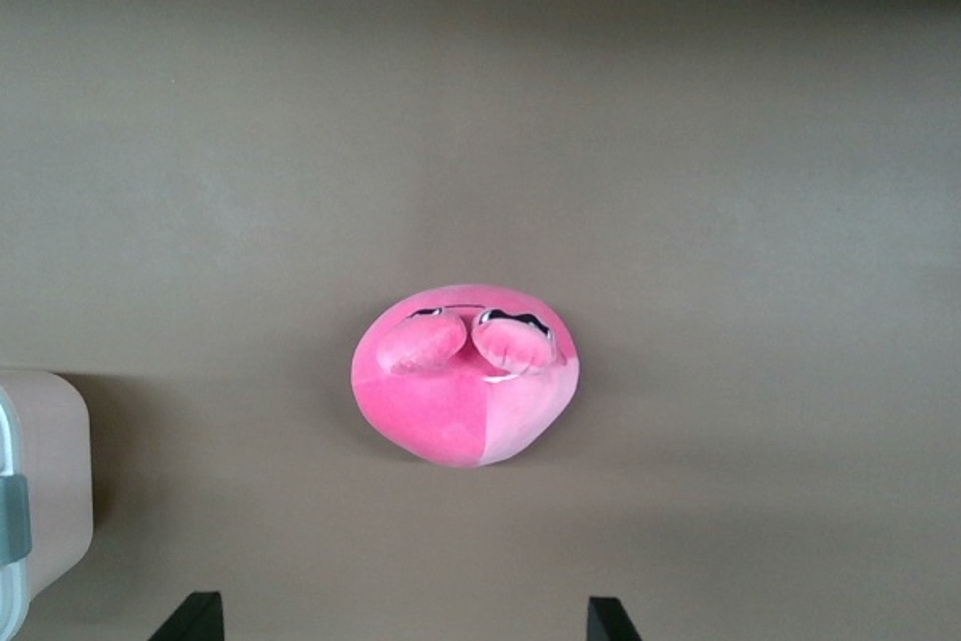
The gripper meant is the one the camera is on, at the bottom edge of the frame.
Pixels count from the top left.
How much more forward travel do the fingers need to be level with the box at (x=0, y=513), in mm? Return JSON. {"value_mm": 280}
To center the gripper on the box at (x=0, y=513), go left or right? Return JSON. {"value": "left"}
